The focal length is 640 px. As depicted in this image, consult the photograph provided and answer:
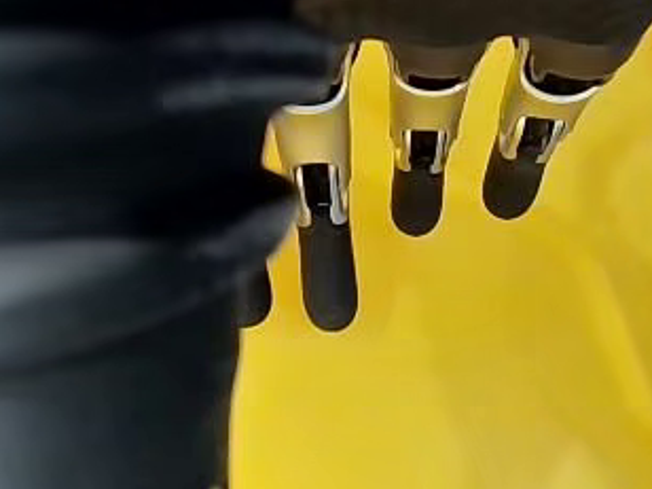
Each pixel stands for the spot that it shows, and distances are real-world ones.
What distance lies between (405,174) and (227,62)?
0.105 meters

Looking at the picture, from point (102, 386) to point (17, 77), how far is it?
2.6 cm

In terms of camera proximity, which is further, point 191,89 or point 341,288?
point 341,288

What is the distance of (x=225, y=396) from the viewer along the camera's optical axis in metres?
0.068

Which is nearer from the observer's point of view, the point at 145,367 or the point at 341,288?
the point at 145,367

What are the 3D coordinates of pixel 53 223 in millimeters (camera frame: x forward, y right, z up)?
(50, -20, 2)

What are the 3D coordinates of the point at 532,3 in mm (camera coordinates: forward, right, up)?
(77, 25, 30)

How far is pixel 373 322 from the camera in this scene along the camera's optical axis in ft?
0.681

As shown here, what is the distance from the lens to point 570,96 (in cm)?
12.3

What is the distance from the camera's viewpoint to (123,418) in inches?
2.30

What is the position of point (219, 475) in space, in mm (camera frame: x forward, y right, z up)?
(71, -12, -25)

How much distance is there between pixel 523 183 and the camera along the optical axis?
156 mm

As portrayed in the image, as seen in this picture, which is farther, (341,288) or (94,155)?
(341,288)

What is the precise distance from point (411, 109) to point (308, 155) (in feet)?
0.079

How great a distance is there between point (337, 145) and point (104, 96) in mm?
96

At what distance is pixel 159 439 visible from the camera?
0.062 metres

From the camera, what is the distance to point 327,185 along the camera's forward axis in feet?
0.484

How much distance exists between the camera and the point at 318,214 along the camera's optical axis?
0.153 m

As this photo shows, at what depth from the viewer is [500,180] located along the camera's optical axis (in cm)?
15.8

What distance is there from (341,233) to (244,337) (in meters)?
0.048
